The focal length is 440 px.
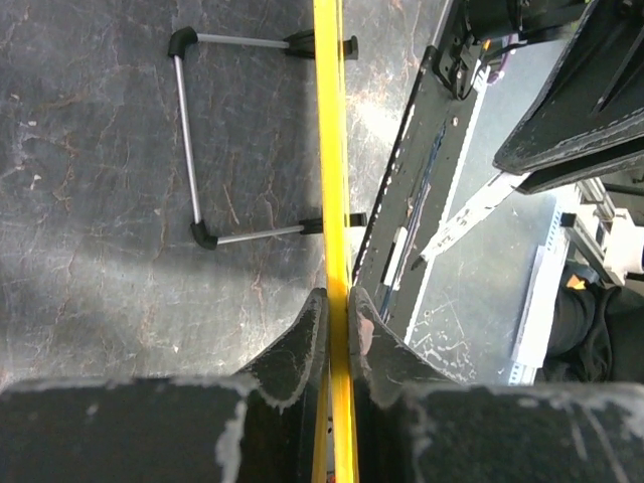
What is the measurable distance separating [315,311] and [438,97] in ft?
1.52

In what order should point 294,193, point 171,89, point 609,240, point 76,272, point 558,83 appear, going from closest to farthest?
1. point 558,83
2. point 76,272
3. point 171,89
4. point 294,193
5. point 609,240

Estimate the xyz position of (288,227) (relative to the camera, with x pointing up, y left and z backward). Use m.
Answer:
(0.012, 0.030, -0.394)

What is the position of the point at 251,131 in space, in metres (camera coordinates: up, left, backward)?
(0.090, 0.057, -0.358)

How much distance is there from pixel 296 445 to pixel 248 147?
1.076ft

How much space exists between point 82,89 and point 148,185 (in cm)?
7.1

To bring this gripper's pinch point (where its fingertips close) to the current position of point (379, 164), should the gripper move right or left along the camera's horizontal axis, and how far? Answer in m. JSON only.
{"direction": "right", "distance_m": 0.057}

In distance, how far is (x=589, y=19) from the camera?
6.24 inches

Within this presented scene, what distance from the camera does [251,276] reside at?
37.6 centimetres

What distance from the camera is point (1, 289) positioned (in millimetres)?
263

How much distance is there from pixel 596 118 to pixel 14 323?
32.2cm

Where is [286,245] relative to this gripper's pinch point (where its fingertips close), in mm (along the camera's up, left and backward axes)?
(16, 38, -248)

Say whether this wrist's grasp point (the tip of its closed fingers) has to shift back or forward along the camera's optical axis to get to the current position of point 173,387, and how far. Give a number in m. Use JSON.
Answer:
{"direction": "back", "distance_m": 0.114}

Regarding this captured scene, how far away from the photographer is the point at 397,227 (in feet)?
1.64

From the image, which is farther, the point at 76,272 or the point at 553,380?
the point at 553,380

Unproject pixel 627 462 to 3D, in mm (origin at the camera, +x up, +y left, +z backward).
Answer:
(-16, -22, -29)

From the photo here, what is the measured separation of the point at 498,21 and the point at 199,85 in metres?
0.37

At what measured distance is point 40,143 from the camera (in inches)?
10.51

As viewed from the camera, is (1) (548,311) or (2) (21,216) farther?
(1) (548,311)

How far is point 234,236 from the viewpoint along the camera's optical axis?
359mm

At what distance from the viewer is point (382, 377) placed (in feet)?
0.25

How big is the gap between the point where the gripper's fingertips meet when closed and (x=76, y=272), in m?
0.21

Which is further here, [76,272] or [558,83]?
[76,272]

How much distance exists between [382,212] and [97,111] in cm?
29.3

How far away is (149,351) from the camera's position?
1.070 feet

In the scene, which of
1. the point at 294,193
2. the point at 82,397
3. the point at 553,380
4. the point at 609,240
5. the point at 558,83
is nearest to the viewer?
the point at 82,397

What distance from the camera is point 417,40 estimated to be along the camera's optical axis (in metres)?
0.48
